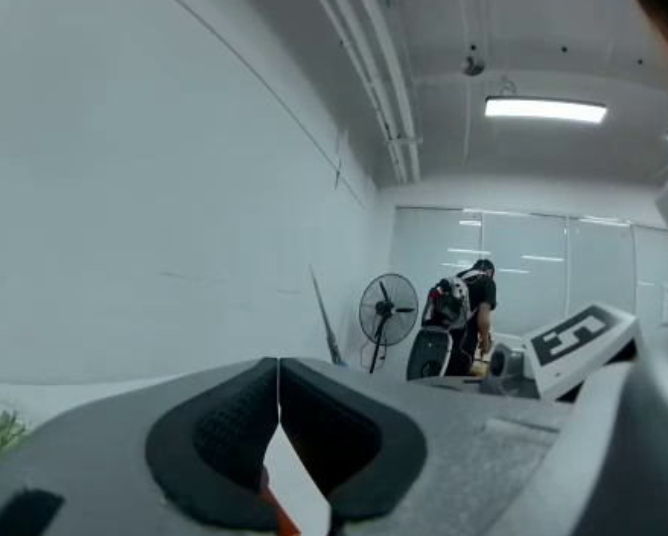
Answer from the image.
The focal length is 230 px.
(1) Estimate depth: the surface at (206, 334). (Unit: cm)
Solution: 87.7 centimeters
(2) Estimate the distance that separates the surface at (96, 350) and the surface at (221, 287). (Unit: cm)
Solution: 55.5 centimeters
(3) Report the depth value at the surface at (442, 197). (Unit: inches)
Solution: 114.7 inches
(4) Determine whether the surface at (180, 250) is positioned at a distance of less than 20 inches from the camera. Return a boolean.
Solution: false
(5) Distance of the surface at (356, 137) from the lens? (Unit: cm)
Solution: 233.2 centimeters
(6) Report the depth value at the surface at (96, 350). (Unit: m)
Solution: 0.458 meters
